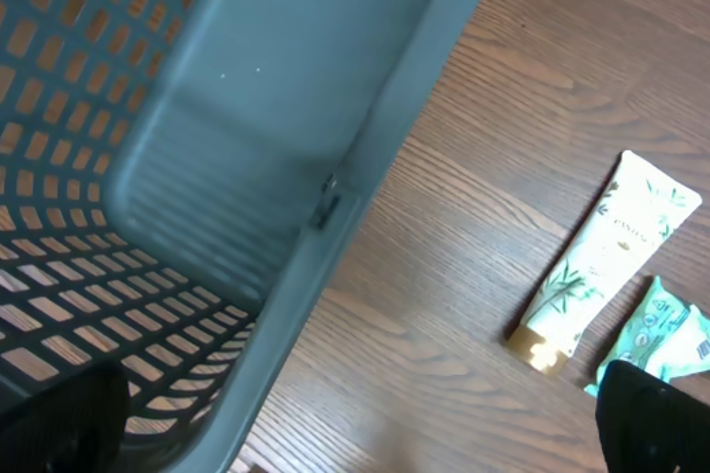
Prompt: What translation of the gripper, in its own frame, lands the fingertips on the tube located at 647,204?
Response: right: 25 centimeters; down: 8 centimeters; forward: 28 centimeters

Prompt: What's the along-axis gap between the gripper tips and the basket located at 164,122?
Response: 37 centimeters

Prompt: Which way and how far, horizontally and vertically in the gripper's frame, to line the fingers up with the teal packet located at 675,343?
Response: right: 26 centimeters; down: 17 centimeters

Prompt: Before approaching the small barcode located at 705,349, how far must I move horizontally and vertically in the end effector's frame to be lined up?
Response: right: 29 centimeters; down: 18 centimeters

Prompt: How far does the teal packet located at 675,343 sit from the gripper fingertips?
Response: 37 centimeters

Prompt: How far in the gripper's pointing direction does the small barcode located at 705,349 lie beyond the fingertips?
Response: 21 centimeters

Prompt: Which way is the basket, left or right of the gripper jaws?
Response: left

